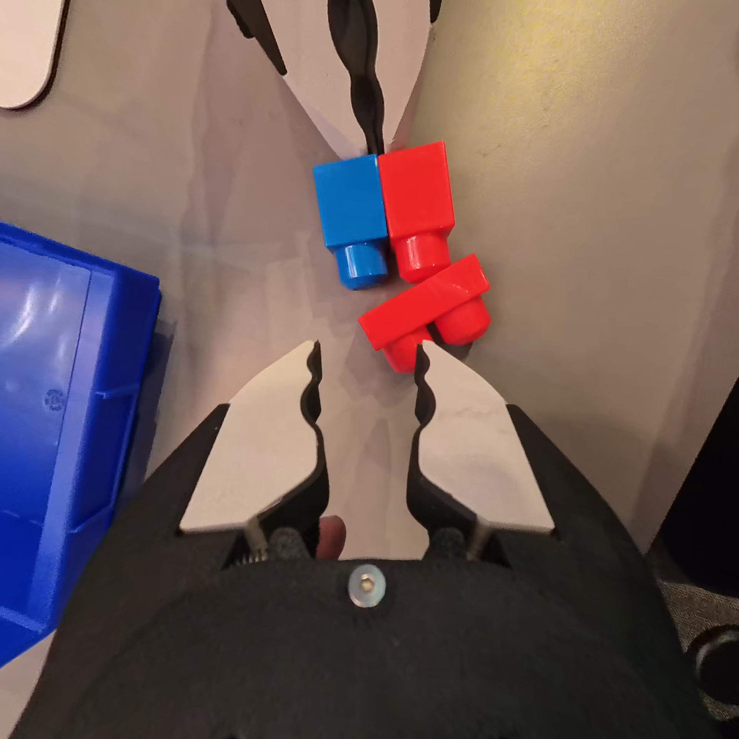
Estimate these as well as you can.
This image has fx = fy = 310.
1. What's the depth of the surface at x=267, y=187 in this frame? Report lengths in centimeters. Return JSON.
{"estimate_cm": 18.3}
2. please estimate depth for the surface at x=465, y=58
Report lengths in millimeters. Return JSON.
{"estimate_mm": 166}
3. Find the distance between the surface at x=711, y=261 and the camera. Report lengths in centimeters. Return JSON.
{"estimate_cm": 16.4}
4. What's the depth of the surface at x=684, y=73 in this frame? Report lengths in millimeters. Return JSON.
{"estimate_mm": 157}
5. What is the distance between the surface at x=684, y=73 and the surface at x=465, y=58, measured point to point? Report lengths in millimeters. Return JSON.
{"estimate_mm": 109}
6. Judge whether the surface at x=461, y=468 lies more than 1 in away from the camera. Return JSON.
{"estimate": true}
